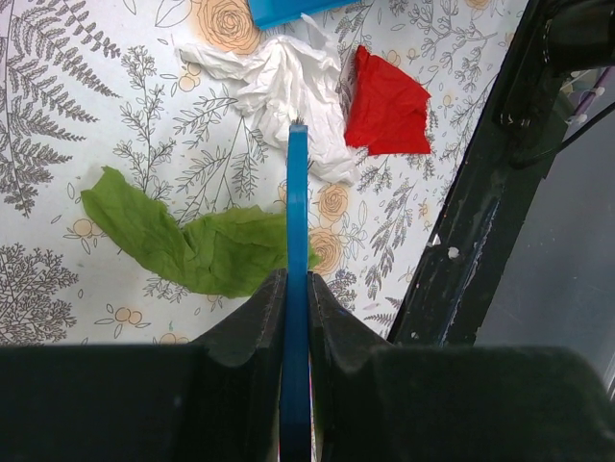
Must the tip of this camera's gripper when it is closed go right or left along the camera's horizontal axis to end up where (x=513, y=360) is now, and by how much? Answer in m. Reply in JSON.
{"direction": "right", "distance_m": 0.020}

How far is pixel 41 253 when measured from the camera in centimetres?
21.3

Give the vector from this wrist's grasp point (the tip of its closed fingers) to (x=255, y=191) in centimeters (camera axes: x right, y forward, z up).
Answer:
(-3.0, 11.4, 4.8)

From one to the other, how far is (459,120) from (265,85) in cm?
20.1

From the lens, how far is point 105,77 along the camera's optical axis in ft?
0.68

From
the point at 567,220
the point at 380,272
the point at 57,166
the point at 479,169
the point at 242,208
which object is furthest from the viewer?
the point at 567,220

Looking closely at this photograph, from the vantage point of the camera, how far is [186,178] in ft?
0.79

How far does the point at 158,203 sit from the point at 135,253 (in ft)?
0.11

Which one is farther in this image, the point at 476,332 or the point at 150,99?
the point at 476,332

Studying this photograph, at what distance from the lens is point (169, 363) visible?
0.03 metres

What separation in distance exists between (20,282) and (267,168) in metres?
0.16

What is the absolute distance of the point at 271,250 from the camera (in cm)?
26.5

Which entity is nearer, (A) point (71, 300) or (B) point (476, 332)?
(A) point (71, 300)

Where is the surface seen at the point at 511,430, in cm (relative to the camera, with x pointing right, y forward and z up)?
(1.7, 2.9, -1.5)

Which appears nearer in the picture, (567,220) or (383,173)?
(383,173)

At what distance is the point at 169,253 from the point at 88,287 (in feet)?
0.17

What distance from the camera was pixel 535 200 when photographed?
16.43 inches

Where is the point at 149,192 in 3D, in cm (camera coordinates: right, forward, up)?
(-9.3, 23.2, 2.6)

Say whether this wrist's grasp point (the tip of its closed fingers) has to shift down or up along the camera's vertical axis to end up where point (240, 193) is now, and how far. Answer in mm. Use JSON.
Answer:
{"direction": "up", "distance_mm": 46}

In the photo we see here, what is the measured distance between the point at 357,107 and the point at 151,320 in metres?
0.20

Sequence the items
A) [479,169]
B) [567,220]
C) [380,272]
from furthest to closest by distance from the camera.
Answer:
1. [567,220]
2. [479,169]
3. [380,272]

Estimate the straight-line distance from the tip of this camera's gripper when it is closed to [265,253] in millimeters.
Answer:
118

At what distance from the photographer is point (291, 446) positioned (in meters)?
0.10

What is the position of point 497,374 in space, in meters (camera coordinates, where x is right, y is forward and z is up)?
(0.017, 0.032, -0.012)

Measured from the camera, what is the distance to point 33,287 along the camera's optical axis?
21.5cm

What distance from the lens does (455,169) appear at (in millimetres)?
347

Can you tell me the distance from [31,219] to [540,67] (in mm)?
437
